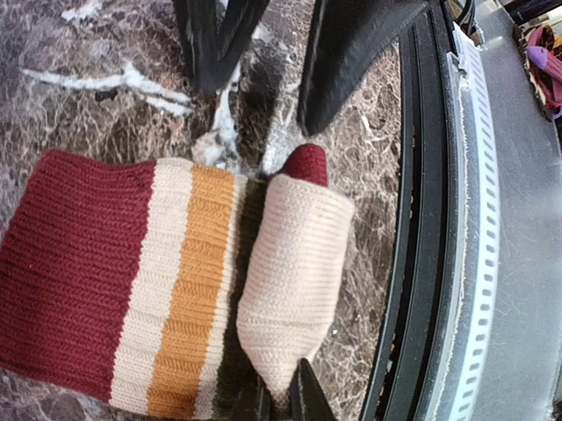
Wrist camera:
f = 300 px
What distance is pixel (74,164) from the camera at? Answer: About 3.0 inches
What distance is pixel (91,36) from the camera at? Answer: About 3.6 inches
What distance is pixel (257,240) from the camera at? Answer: About 3.5 inches
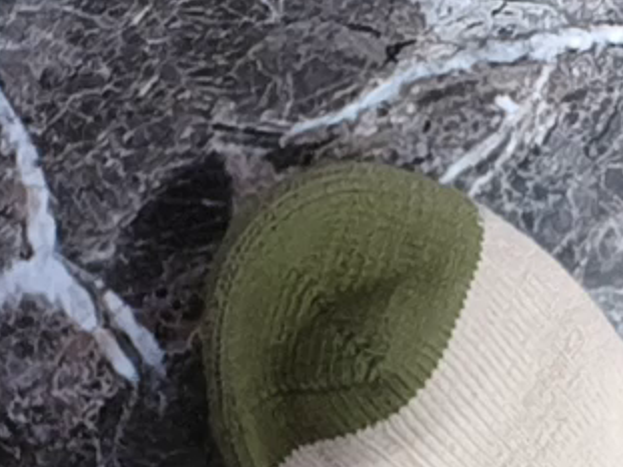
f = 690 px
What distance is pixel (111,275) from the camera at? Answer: About 4.6 inches
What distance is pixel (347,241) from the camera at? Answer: About 4.6 inches
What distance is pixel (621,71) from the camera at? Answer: About 5.6 inches
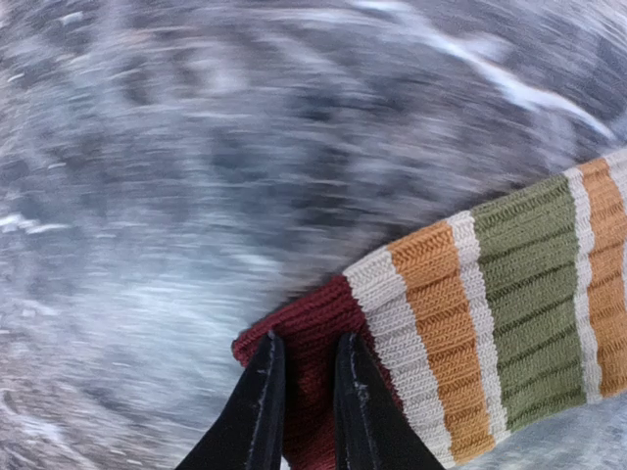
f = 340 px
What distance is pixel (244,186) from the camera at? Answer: About 3.4 inches
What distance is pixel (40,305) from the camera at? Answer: About 3.9 inches
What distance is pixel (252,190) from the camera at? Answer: About 3.4 inches
